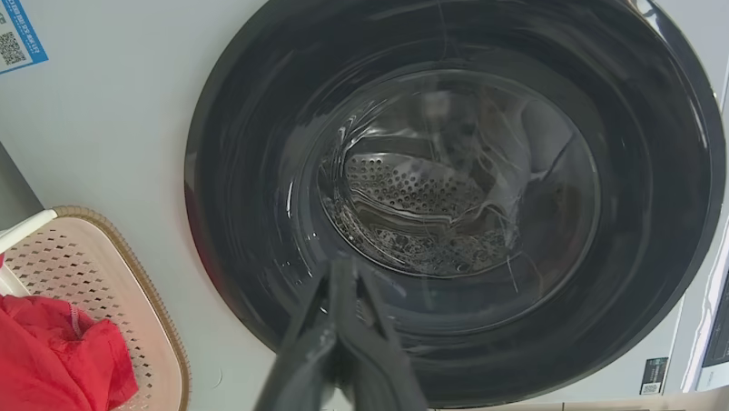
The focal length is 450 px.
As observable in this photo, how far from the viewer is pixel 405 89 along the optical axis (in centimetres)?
41.1

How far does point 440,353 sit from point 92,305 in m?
0.407

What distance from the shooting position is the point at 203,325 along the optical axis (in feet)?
1.759

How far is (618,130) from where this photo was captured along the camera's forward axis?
37.9 centimetres

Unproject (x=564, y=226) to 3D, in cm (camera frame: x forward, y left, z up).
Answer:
(44.2, -19.4, -2.2)

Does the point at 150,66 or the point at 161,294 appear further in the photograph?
the point at 161,294

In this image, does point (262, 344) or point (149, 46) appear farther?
point (262, 344)

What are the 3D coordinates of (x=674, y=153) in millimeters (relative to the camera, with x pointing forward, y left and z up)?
(376, -252, 42)

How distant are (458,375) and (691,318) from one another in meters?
0.274

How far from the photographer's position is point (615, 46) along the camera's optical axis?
0.352 metres

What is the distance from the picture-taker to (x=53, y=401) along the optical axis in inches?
15.22

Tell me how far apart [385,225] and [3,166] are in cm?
43.8

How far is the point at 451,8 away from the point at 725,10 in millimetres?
222

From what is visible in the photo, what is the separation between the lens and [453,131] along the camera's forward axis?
44.3cm

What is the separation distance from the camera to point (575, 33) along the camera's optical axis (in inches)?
13.82

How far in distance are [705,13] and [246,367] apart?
0.598 m

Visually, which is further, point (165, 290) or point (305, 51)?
point (165, 290)

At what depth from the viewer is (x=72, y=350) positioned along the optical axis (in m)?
0.431

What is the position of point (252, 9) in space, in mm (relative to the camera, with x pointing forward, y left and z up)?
(380, 92, 162)

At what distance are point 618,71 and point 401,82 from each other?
0.549 ft

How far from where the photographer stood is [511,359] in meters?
0.507
